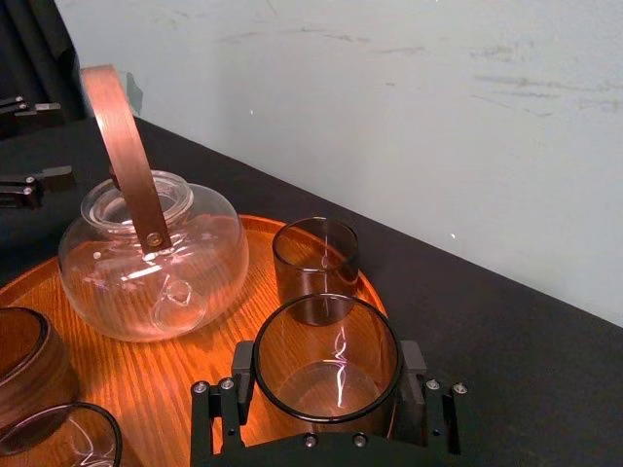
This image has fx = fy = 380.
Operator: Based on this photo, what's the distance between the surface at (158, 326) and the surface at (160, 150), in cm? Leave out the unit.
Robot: 41.7
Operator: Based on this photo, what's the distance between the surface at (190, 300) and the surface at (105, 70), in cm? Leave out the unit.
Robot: 15.2
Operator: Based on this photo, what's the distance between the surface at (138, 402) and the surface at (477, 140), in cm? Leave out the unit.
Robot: 32.1
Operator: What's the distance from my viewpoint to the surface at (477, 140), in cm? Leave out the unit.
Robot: 31.6
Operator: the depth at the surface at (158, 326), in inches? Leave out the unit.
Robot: 10.4
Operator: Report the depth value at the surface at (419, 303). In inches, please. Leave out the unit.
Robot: 12.6
